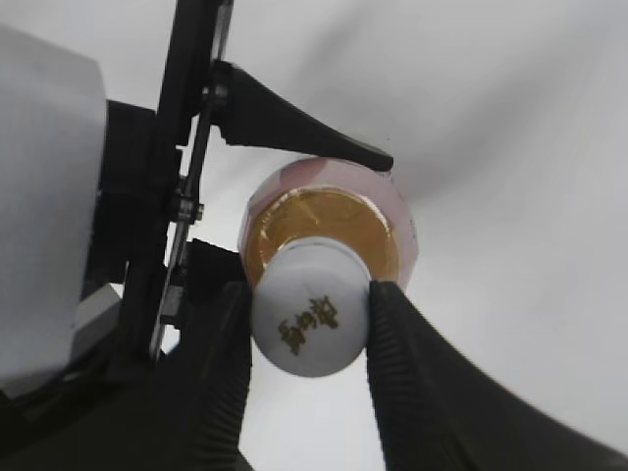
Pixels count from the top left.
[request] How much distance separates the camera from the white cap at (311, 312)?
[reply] 11.9 cm
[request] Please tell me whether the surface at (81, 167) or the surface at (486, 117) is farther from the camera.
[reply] The surface at (486, 117)
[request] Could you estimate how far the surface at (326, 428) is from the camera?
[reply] 33.7 cm
